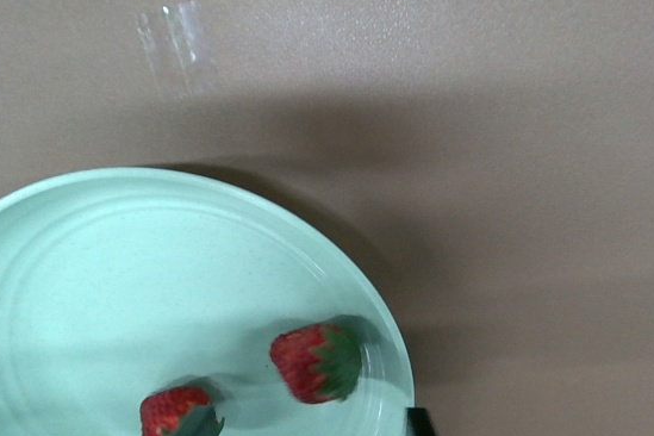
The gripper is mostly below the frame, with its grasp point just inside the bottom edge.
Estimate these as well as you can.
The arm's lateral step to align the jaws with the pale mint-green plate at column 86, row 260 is 9 centimetres to the left.
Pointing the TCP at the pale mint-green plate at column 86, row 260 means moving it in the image up.
